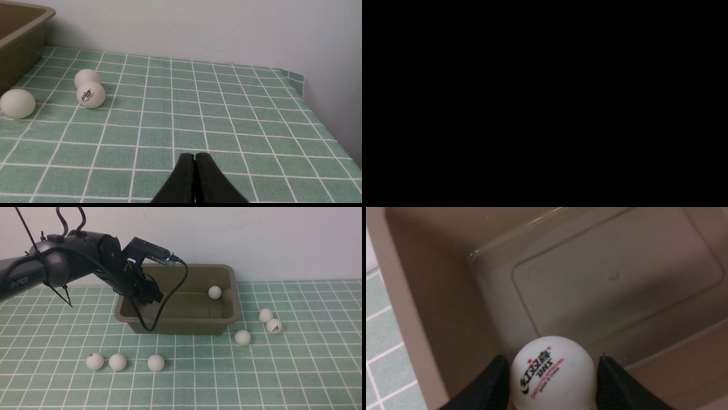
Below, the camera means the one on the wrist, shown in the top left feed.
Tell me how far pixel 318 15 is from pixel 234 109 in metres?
0.288

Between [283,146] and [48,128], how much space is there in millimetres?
325

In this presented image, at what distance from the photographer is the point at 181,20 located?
0.525m

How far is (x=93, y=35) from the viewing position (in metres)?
0.535

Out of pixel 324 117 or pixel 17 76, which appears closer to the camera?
pixel 17 76

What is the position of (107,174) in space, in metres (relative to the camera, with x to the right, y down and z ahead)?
(-0.089, 0.078, 0.289)

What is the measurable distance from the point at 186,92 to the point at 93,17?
0.244 meters

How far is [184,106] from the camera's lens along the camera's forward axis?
1.383 ft

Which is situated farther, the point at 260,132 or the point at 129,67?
the point at 129,67

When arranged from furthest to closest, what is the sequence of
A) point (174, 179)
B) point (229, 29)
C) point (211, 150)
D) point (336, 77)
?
1. point (336, 77)
2. point (229, 29)
3. point (211, 150)
4. point (174, 179)

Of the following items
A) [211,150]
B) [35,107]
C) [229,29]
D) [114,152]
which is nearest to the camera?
[114,152]

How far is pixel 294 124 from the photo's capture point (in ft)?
1.383

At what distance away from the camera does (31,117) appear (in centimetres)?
35.0

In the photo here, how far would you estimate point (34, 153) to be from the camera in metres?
0.301

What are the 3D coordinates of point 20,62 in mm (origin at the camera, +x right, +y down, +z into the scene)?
(-261, -69, 405)

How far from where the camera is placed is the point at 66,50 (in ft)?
1.745

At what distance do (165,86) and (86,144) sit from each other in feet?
0.621

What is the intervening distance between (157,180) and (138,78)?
23.7 cm

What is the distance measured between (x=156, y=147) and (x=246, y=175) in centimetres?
11.9

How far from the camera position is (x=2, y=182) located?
0.867ft

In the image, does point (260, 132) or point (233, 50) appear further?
point (233, 50)

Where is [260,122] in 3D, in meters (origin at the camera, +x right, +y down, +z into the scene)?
(0.119, 0.027, 0.414)

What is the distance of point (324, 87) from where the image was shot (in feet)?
2.091
